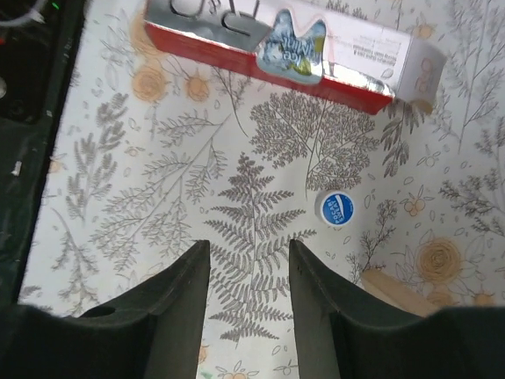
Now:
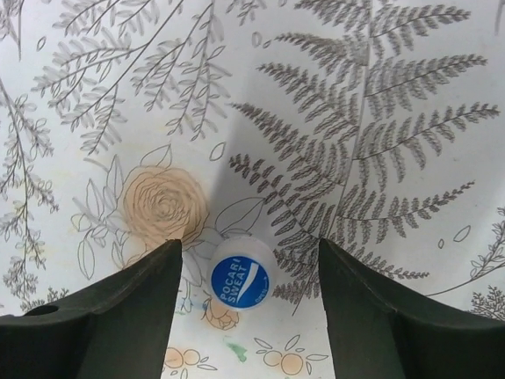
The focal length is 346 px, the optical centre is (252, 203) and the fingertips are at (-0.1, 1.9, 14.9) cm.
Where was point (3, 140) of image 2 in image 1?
[70, 268]
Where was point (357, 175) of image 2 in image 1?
[257, 268]
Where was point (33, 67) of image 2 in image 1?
[90, 230]
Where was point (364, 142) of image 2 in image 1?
[258, 251]
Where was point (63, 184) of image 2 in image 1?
[103, 288]
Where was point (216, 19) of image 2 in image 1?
[182, 203]
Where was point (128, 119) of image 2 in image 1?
[140, 251]
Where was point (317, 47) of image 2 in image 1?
[230, 211]
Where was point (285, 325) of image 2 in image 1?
[232, 356]
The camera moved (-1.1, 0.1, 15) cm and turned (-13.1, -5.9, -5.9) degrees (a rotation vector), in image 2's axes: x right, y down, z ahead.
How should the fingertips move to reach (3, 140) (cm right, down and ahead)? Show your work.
In image 1: (70, 268)
Lens distortion: small
Corrected for the turn = (70, 268) rotated by (13.1, 5.9, 5.9) degrees = (114, 171)
Shift in x = 114 - 3 = 111 px
Pixels from centre = 114 - 252 = -138 px
Depth = (focal length × move right - pixels from centre × move ahead) / shift = (346 × (-1.1) - (-138) × 15) / 111 = (-380.6 - (-2070)) / 111 = 1689.4 / 111 = 15.2 cm
Right of the camera ≈ -11.1 cm
Down from the camera ≈ -2.8 cm
From the fingertips = (right, down, depth) - fingertips = (-11.1, -2.8, 15.2) - (-0.1, 1.9, 14.9) = (-11.0, -4.7, 0.3) cm
Between the fingers? no
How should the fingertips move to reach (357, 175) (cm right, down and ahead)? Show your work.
In image 1: (257, 268)
Lens distortion: small
Corrected for the turn = (257, 268) rotated by (13.1, 5.9, 5.9) degrees = (290, 190)
Shift in x = 290 - 357 = -67 px
Pixels from centre = 290 - 252 = 38 px
Depth = (focal length × move right - pixels from centre × move ahead) / shift = (346 × (-1.1) - 38 × 15) / (-67) = (-380.6 - 570) / (-67) = -950.6 / (-67) = 14.2 cm
Right of the camera = (x - centre x) × depth / focal length = (357 - 252) × 14.2 / 346 = 4.3 cm
Down from the camera = (y - centre y) × depth / focal length = (175 - 203) × 14.2 / 346 = -1.1 cm
From the fingertips = (right, down, depth) - fingertips = (4.3, -1.1, 14.2) - (-0.1, 1.9, 14.9) = (4.4, -3.0, -0.7) cm
Between the fingers? no
